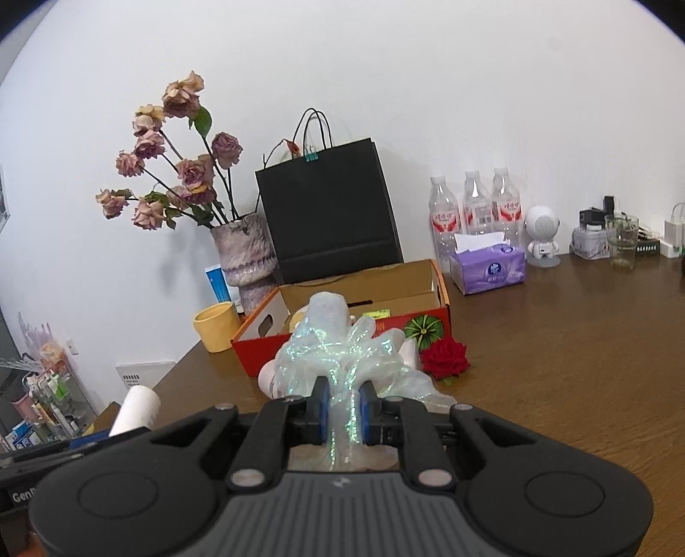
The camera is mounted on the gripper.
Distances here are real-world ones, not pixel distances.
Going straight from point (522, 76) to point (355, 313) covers 0.668 meters.
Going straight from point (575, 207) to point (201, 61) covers 1.014 meters.
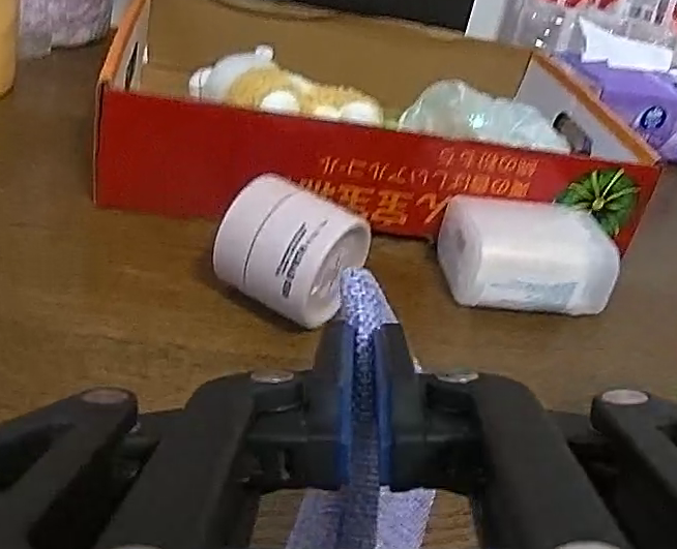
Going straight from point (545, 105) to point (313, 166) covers 0.270 meters.
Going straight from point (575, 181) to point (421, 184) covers 0.092 meters.
